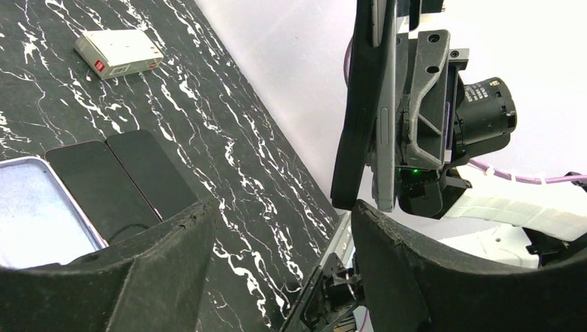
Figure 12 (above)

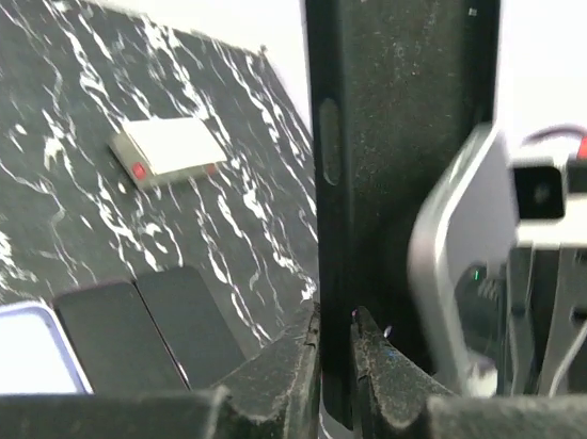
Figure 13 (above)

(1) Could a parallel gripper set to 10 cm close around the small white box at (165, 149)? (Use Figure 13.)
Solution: Yes.
